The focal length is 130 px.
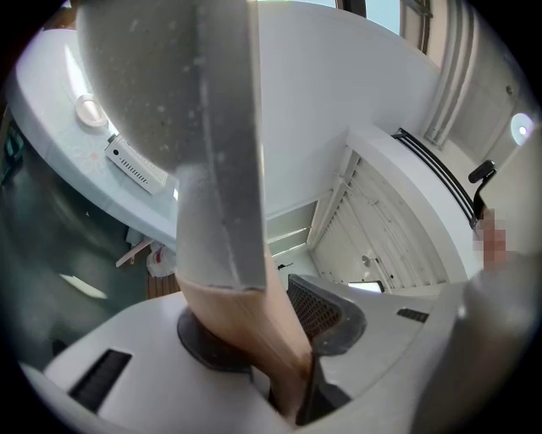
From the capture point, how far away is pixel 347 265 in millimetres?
2945

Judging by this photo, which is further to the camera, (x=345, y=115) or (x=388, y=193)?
(x=388, y=193)

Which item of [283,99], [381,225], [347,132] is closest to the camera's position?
[283,99]

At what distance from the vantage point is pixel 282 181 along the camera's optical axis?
1575 mm

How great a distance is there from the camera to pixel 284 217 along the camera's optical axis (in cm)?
276.7

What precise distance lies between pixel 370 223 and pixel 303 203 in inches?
45.99

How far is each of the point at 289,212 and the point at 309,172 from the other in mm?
1197

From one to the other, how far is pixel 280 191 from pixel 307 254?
3.94 meters

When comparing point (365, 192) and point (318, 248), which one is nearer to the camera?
point (365, 192)

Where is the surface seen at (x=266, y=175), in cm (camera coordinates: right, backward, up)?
(-5.6, -140.0, 44.7)

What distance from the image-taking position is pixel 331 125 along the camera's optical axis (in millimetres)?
1098

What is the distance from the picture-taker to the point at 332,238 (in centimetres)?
339.1

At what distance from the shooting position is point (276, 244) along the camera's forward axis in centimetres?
402.3

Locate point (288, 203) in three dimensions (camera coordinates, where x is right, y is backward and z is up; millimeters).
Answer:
(275, -2040, 189)

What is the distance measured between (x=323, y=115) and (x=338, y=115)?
0.625ft

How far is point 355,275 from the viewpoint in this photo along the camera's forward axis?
2.67 meters

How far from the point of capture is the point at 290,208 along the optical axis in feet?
7.10

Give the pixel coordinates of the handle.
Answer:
[245,331]
